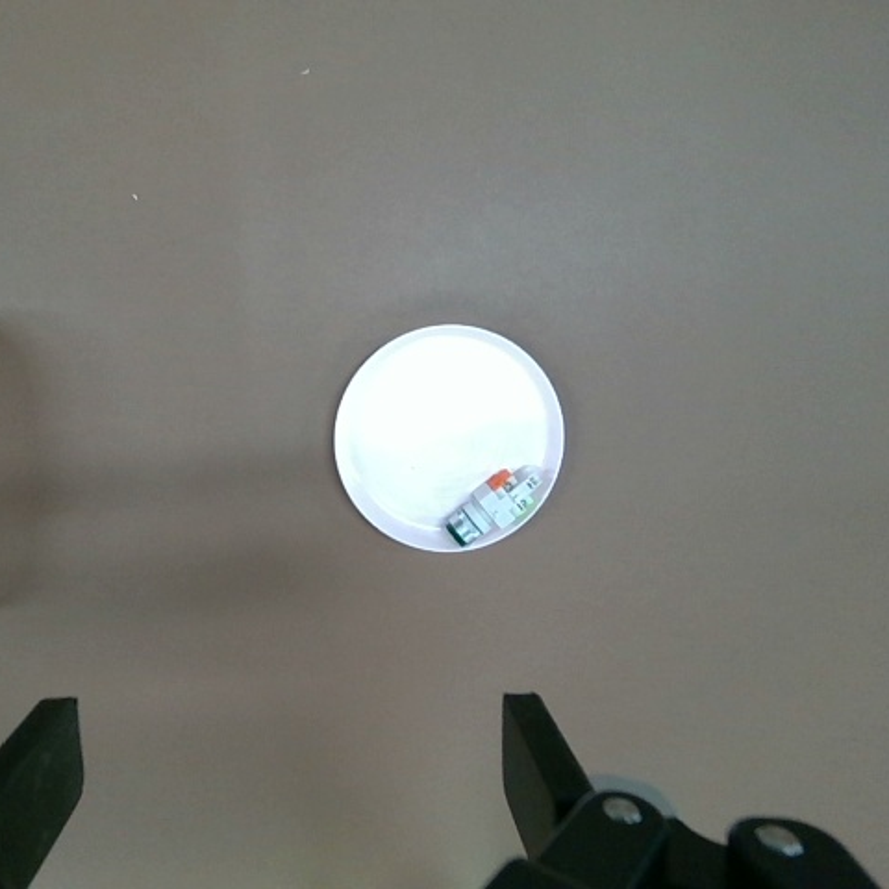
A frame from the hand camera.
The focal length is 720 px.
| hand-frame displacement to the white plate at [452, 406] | Right 11 cm / up 4 cm / forward 43 cm |
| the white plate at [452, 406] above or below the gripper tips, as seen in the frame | Above |
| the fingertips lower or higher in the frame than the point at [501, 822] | Higher |
